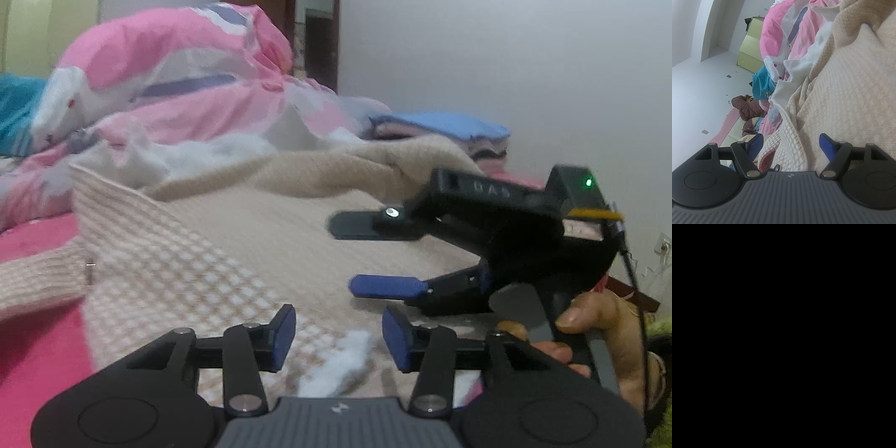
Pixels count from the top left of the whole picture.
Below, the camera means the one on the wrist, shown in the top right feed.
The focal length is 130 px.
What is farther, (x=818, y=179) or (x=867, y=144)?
(x=867, y=144)

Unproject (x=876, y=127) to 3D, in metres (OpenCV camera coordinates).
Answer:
(0.085, 0.014, 0.097)

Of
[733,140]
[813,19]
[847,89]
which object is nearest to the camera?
[847,89]

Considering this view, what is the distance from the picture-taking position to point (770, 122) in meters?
0.842

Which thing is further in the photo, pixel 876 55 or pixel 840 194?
pixel 876 55

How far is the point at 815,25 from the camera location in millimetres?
459

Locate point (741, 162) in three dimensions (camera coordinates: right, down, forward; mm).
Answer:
(-25, 30, 69)

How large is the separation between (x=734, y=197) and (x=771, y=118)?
80.7cm

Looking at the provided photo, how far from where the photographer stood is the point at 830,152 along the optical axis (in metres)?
0.103

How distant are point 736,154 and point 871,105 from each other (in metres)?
0.134

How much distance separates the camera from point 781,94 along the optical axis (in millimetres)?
507

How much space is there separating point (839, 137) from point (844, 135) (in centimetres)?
1.0

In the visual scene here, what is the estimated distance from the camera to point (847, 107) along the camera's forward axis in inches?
6.48

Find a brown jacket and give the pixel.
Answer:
(749, 106)

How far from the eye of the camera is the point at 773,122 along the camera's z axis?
0.836 metres

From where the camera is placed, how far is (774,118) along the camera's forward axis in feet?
2.738

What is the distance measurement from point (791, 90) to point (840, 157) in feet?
1.504

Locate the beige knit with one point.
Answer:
(866,86)

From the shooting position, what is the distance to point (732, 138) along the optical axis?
1.429 metres
